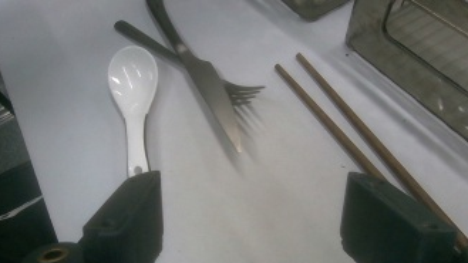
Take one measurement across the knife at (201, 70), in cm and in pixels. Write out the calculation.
Real size ≈ 2.0 cm
Opposite edges: (190, 77), (211, 65)
Size in pixels = √((211 − 190)² + (77 − 65)²) = 24 px
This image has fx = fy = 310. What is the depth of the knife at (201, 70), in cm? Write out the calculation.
Distance from the camera = focal length × real size / size in pixels = 310 × 2.0 / 24 = 25.8 cm
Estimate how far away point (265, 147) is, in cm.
22.4
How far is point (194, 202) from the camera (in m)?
0.21
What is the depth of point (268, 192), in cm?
20.8
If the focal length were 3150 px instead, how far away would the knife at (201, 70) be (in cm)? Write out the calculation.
Distance from the camera = focal length × real size / size in pixels = 3150 × 2.0 / 24 = 262.5 cm
